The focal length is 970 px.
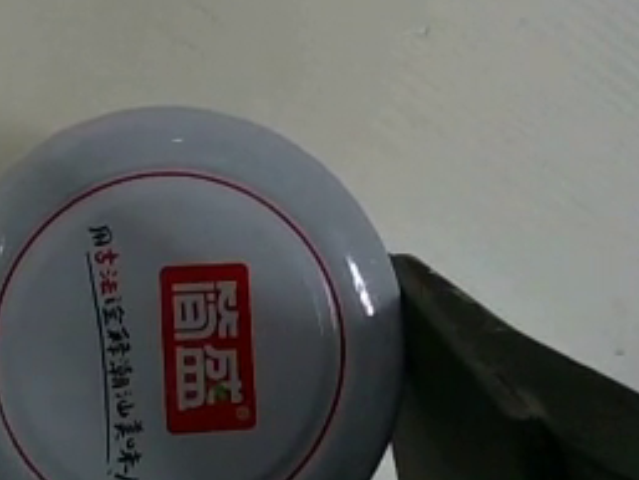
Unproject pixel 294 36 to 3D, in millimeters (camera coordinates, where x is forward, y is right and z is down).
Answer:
(227, -6, -48)

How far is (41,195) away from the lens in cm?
11.5

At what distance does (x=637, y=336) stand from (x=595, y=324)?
0.012 m

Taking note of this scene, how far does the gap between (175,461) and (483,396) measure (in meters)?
0.040

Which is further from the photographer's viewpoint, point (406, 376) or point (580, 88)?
point (580, 88)

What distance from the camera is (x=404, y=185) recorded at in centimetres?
23.2

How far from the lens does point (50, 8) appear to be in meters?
0.210

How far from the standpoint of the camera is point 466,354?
0.104 meters

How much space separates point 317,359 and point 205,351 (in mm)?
14

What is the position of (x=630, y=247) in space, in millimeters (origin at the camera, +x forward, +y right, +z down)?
(248, 75, 1)

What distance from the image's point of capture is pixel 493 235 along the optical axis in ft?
0.781

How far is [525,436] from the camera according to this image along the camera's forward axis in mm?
84

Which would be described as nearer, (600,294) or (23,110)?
(23,110)

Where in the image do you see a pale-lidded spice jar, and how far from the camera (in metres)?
(162, 351), 0.116 metres

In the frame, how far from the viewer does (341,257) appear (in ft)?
0.399

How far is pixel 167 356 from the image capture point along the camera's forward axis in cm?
11.6

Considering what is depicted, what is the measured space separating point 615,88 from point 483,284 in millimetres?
61

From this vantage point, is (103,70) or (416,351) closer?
(416,351)
